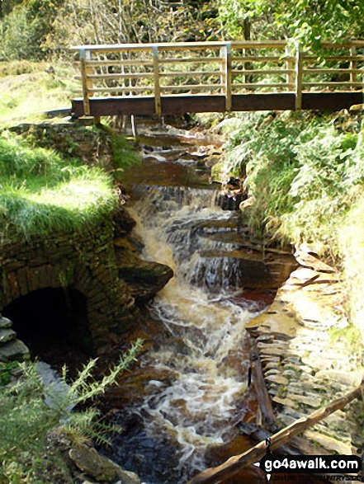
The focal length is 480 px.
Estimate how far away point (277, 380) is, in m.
5.844
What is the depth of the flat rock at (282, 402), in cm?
552.3
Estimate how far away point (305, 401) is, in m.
5.461
